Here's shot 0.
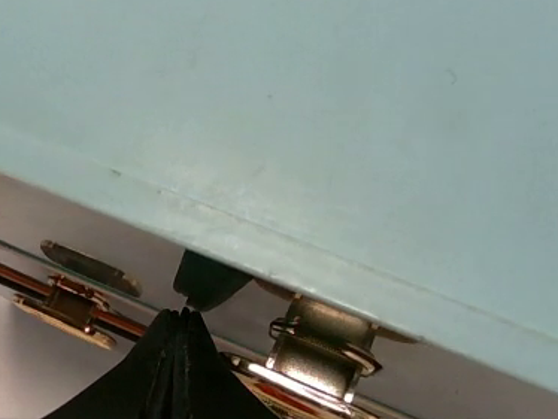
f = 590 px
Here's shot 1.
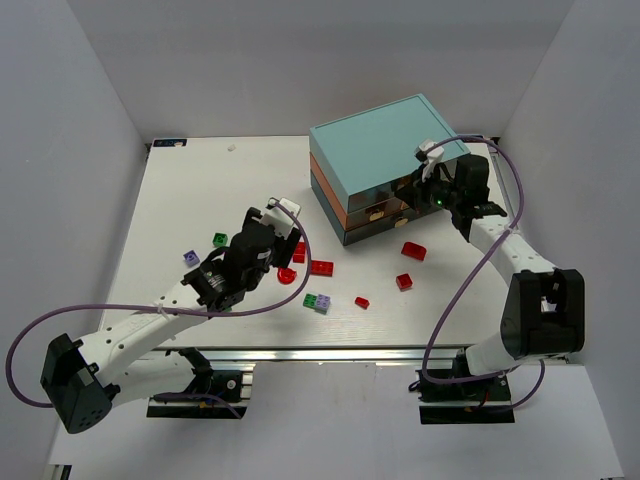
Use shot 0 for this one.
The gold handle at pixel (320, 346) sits 108 mm from the camera.
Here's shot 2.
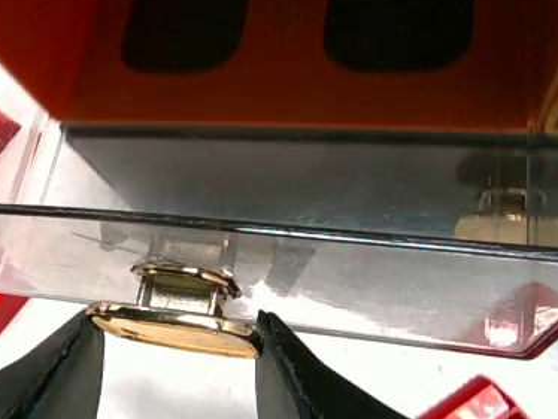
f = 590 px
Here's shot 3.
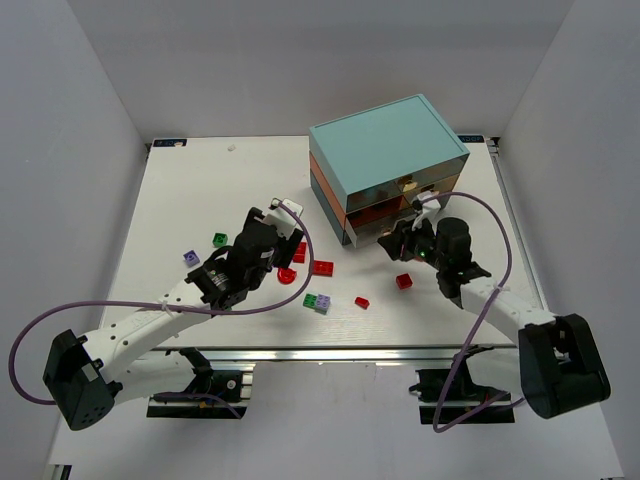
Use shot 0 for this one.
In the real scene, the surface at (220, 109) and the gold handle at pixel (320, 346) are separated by 46 mm, point to point.
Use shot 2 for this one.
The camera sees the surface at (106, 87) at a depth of 214 mm.
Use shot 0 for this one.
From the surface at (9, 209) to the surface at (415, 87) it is 85 mm.
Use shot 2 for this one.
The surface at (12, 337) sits 273 mm from the camera.
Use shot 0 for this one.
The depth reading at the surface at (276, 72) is 106 mm.
